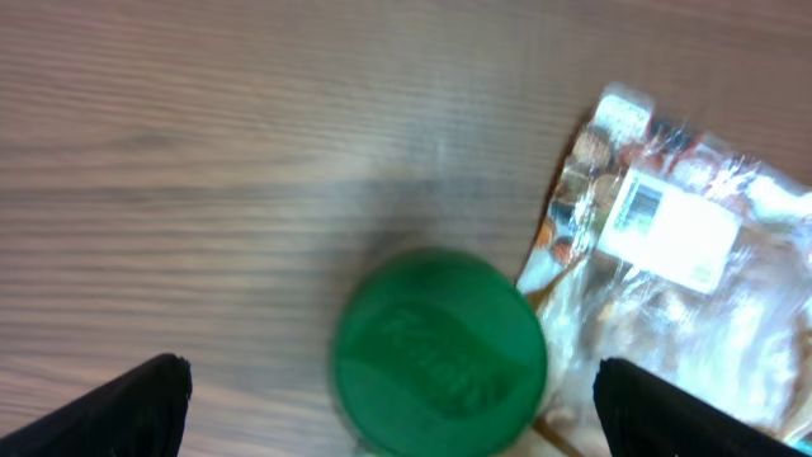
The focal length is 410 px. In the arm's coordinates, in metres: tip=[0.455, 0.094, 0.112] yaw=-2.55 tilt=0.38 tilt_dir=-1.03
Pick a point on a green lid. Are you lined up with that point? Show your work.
Green lid: pixel (440, 354)
Where the gripper would land: (400, 337)
Gap right in the picture ≈ 0.012 m
Gap up in the picture ≈ -0.006 m
Picture right, in the arm's axes = (cos(yaw), sin(yaw)) = (cos(-2.55), sin(-2.55)) = (-0.830, -0.558)
Picture up, in the arm's axes = (-sin(yaw), cos(yaw)) = (0.558, -0.830)
Move = gap right · picture right + gap up · picture up = 0.012 · (-0.830, -0.558) + (-0.006) · (0.558, -0.830) = (-0.013, -0.002) m
Goal = tip + move = (0.455, 0.094) + (-0.013, -0.002) = (0.442, 0.092) m
Distance to move = √((-0.013)² + (-0.002)²) = 0.013 m
Lined up (within 0.02 m)? 0.013 < 0.02, so yes
